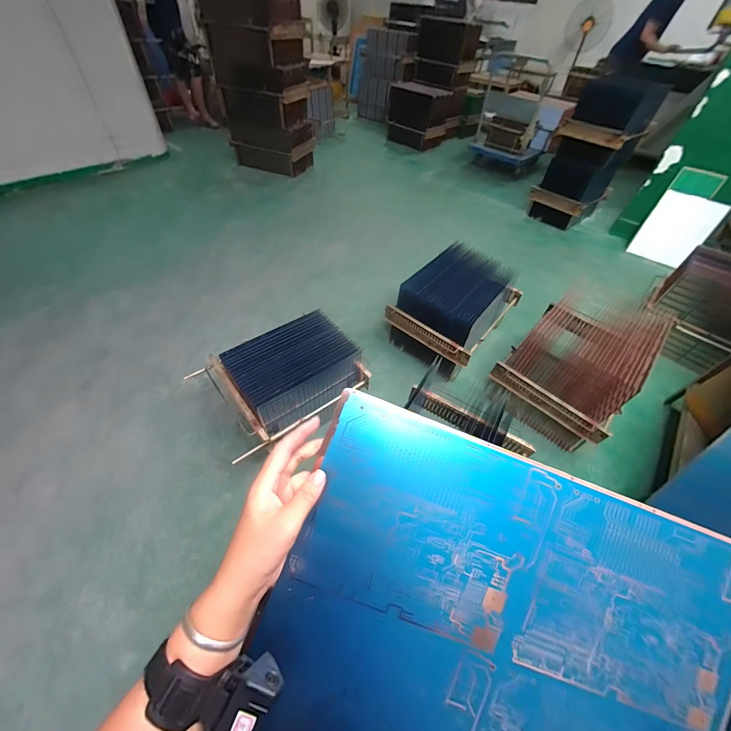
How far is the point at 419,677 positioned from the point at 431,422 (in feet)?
0.862

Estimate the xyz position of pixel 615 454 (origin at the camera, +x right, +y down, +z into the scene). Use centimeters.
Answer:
(89.1, 31.8, 111.8)

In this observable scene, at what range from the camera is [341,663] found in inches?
12.67

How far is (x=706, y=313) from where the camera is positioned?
1288mm

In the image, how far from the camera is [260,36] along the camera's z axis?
6.259 ft

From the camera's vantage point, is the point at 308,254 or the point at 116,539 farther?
the point at 308,254

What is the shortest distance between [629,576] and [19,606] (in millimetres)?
1247

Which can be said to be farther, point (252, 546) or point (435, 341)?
point (435, 341)

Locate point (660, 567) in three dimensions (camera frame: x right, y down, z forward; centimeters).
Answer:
(32.0, 22.0, 34.1)

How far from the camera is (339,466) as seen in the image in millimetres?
327

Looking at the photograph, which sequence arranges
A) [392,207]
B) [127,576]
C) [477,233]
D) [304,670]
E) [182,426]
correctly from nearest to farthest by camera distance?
1. [304,670]
2. [127,576]
3. [182,426]
4. [477,233]
5. [392,207]

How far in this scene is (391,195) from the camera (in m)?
2.411

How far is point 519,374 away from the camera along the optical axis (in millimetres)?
1101

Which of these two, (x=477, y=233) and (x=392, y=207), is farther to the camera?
(x=392, y=207)

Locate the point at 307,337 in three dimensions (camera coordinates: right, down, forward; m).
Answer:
(-0.186, -0.091, 1.015)

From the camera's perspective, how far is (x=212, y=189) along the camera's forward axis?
2172 mm

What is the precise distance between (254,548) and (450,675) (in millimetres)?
258

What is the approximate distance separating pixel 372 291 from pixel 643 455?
50.44 inches

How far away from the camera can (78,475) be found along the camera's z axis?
3.158ft

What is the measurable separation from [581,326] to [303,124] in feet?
7.663

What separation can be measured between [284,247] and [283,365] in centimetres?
126.3

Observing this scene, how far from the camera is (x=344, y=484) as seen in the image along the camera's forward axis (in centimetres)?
32.7

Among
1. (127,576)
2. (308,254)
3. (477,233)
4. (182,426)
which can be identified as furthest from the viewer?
(477,233)
